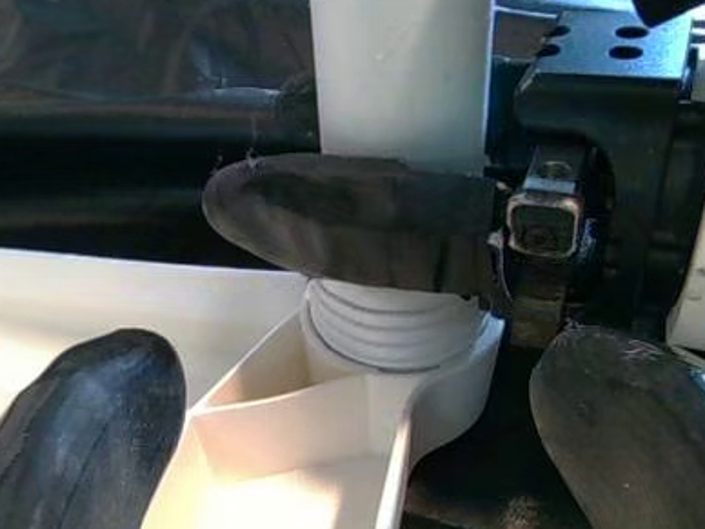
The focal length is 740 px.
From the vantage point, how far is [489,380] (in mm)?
189

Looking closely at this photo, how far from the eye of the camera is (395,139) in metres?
0.147

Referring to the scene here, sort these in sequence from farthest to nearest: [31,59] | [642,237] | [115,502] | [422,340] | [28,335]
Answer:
[31,59], [28,335], [422,340], [642,237], [115,502]

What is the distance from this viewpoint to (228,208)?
0.511 ft

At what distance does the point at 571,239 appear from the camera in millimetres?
130

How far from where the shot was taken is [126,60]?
1.138 feet

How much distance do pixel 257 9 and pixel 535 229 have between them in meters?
0.289

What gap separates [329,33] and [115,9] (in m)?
0.286

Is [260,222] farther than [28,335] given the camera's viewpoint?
No

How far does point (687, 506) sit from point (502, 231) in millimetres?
73

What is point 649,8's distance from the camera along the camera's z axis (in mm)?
132

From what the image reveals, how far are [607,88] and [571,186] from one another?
0.061ft

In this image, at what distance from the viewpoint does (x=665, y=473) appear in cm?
7.2

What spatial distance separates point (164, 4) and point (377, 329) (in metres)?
0.288

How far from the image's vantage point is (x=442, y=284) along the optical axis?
0.478ft

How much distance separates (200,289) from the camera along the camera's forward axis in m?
0.205

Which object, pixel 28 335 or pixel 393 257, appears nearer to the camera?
pixel 393 257

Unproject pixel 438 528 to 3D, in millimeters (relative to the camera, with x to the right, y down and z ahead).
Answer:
(21, 64, 175)

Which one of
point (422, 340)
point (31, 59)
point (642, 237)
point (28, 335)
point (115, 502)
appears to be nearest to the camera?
point (115, 502)

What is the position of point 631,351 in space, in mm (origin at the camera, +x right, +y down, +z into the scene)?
(31, 10, 85)

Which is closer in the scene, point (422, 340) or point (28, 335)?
point (422, 340)

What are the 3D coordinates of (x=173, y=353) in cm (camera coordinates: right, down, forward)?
(-2.5, 1.2, 10.0)
